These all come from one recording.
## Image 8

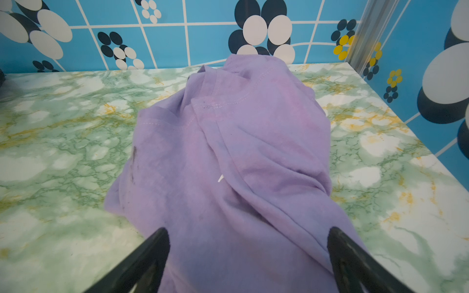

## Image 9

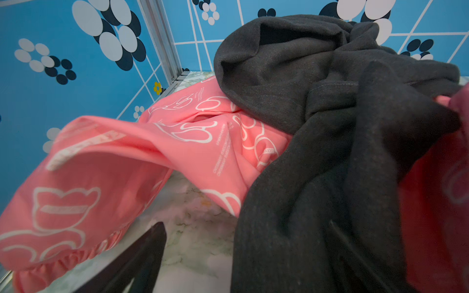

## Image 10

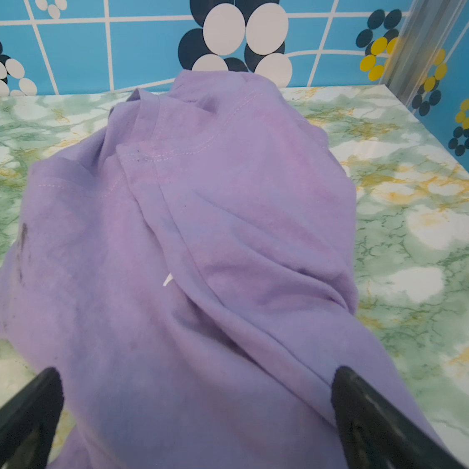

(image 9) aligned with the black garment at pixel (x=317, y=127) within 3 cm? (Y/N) N
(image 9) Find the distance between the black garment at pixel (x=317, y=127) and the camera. 13.4 cm
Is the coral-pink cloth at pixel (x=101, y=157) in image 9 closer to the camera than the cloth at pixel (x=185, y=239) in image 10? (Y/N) Y
